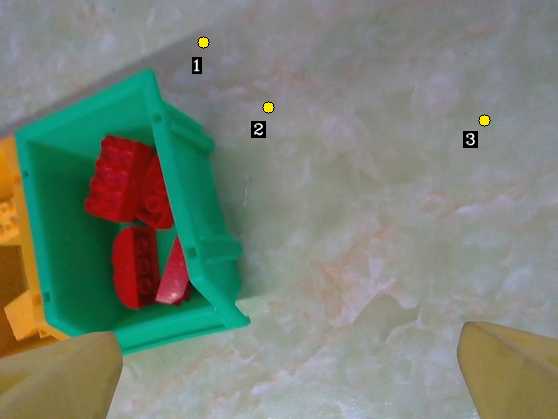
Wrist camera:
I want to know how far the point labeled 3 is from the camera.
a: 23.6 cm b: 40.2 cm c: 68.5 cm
a
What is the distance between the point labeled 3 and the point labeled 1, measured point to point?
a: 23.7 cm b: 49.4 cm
a
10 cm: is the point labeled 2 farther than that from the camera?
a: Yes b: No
a
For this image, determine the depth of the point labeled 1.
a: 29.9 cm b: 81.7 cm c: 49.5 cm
a
